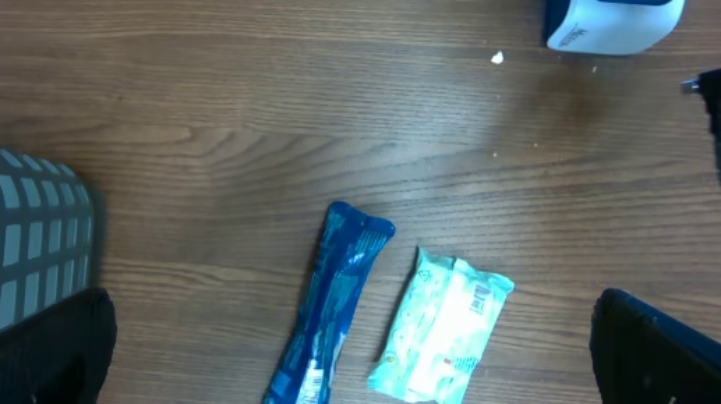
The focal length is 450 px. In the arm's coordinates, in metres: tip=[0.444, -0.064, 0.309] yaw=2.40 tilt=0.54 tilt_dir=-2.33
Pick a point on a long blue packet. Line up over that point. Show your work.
Long blue packet: pixel (359, 234)
Where the gripper would land: (340, 223)
Gap right in the picture ≈ 0.015 m
Gap up in the picture ≈ -0.009 m
Picture right, in the arm's axes = (cos(yaw), sin(yaw)) = (cos(2.40), sin(2.40)) = (-0.737, 0.675)
Picture up, in the arm's axes = (-sin(yaw), cos(yaw)) = (-0.675, -0.737)
Move = gap right × picture right + gap up × picture up = 0.015 × (-0.737, 0.675) + (-0.009) × (-0.675, -0.737) = (-0.005, 0.017) m
Goal = tip + move = (0.444, -0.064) + (-0.005, 0.017) = (0.439, -0.047) m
Length of the move = √((-0.005)² + 0.017²) = 0.018 m
Lined up before the move (within 0.02 m)? 0.018 < 0.02, so yes
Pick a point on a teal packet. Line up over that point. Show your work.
Teal packet: pixel (453, 298)
Where the gripper would land: (340, 223)
Gap right in the picture ≈ 0.094 m
Gap up in the picture ≈ -0.061 m
Picture right, in the arm's axes = (cos(yaw), sin(yaw)) = (cos(2.40), sin(2.40)) = (-0.737, 0.675)
Picture up, in the arm's axes = (-sin(yaw), cos(yaw)) = (-0.675, -0.737)
Move = gap right × picture right + gap up × picture up = 0.094 × (-0.737, 0.675) + (-0.061) × (-0.675, -0.737) = (-0.028, 0.108) m
Goal = tip + move = (0.444, -0.064) + (-0.028, 0.108) = (0.416, 0.044) m
Length of the move = √((-0.028)² + 0.108²) = 0.112 m
Lined up before the move (within 0.02 m)? 0.112 ≥ 0.02, so no
